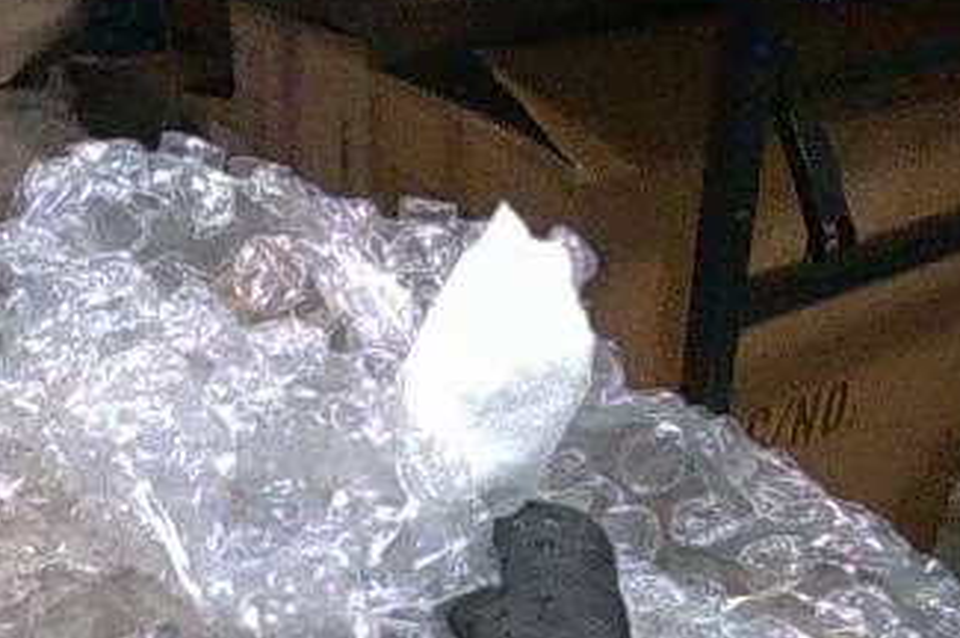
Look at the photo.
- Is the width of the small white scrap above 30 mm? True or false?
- false
